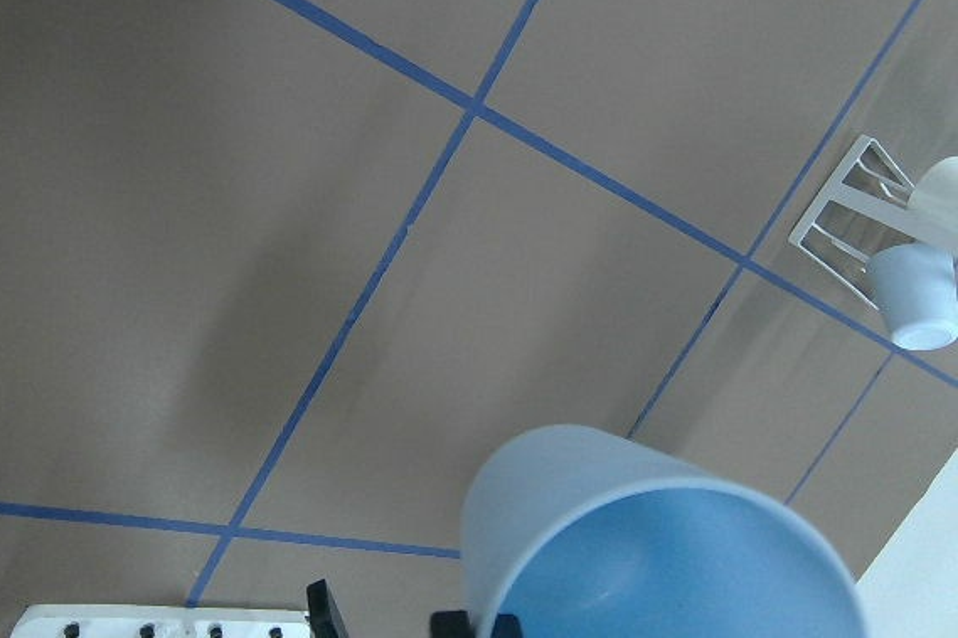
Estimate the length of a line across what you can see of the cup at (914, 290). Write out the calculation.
Real size ≈ 10.0 cm
Edges: (906, 244), (924, 348)
Size in the image = √((924 − 906)² + (348 − 244)²) = 106 px
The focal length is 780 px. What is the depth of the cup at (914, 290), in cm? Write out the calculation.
Depth = focal length × real size ÷ size in the image = 780 × 10.0 ÷ 106 = 73.6 cm
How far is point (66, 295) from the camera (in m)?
0.50
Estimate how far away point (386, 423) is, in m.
0.67
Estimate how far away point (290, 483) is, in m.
0.65
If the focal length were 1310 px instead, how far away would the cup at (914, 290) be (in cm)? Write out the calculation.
Depth = focal length × real size ÷ size in the image = 1310 × 10.0 ÷ 106 = 123.6 cm
